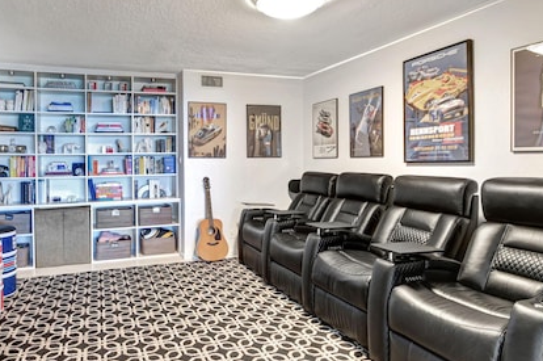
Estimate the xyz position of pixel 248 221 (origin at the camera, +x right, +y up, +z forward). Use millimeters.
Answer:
(-301, -462, 4293)

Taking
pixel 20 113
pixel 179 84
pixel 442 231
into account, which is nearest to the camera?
pixel 442 231

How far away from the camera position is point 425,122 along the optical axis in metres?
3.44

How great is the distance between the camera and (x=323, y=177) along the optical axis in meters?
4.31

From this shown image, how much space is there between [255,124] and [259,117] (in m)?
0.11

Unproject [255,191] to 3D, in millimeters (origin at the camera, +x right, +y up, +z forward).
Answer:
(-262, -128, 5044)

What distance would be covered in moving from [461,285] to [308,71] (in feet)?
10.6

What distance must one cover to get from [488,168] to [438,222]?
1.88ft

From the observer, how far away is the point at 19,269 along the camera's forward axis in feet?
12.7

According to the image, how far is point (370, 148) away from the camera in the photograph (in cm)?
410

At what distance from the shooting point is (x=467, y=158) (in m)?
3.12

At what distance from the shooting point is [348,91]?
4375 millimetres

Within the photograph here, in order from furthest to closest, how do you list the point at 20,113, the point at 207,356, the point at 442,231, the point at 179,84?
the point at 179,84
the point at 20,113
the point at 442,231
the point at 207,356

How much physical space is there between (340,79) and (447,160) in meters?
1.74

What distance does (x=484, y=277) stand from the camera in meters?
2.49

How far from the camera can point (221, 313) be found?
3.07m

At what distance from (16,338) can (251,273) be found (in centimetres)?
229

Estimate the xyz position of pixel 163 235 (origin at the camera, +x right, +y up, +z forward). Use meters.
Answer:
(-1.45, -0.72, 4.65)

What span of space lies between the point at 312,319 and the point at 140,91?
11.1 feet

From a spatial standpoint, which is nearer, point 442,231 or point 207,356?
point 207,356

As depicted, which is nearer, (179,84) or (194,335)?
(194,335)

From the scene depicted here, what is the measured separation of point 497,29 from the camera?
2.83 meters

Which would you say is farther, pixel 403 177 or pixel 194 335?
pixel 403 177
